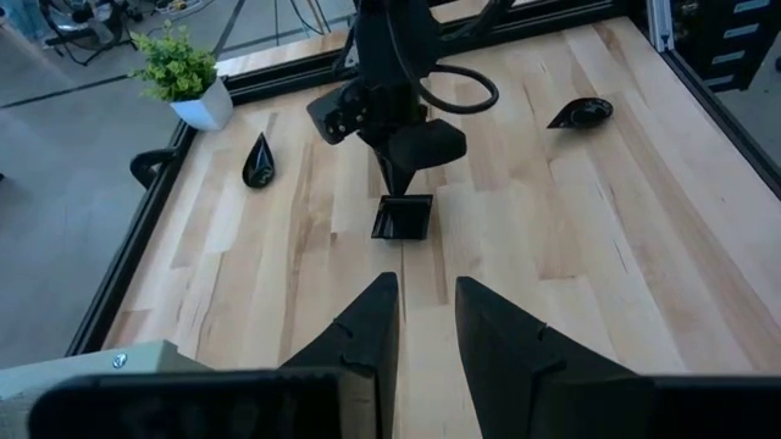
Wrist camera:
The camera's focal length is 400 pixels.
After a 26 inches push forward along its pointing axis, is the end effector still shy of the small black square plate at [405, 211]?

No

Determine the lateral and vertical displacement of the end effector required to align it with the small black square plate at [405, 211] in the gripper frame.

Right by 0.1 inches, down by 3.4 inches

